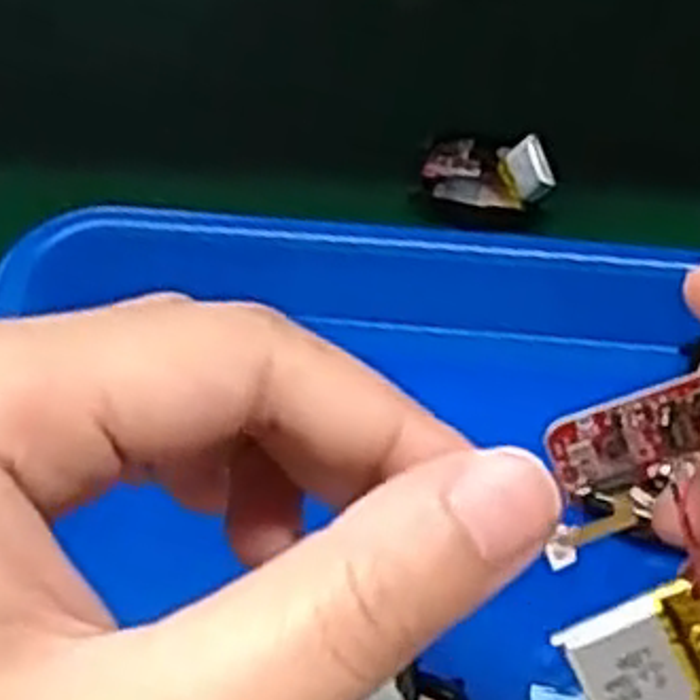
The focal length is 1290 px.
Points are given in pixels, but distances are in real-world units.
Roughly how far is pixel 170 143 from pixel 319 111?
0.491 ft

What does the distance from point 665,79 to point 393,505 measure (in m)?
1.243

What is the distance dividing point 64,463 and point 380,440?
39 mm

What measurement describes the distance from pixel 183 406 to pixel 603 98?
1.215m

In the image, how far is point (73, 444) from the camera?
0.145 meters

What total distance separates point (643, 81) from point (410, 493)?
1.227m

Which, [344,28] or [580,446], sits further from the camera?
[344,28]

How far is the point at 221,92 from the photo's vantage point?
4.177 feet

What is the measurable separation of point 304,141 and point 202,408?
117.5 centimetres

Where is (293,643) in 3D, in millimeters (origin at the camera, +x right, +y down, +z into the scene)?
(-6, 31, 134)

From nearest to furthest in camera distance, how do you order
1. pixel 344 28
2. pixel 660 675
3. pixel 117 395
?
pixel 117 395 → pixel 660 675 → pixel 344 28

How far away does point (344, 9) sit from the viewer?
1.251 m

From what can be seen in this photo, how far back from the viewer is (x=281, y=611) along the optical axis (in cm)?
13.7

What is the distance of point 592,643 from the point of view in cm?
17.0

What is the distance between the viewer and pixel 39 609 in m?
0.140

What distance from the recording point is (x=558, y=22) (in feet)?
4.105

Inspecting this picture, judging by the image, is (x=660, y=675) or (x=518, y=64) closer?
(x=660, y=675)

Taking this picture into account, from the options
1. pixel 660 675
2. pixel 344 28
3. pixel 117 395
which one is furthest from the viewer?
pixel 344 28

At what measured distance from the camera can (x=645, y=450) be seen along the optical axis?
16.4cm

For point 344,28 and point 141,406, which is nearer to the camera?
point 141,406

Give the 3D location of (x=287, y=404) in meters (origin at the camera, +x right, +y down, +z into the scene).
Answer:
(-0.007, 0.007, 0.157)

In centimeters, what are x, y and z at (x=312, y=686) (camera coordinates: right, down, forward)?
(-0.4, 3.5, 13.5)

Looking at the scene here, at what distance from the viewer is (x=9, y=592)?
0.453ft
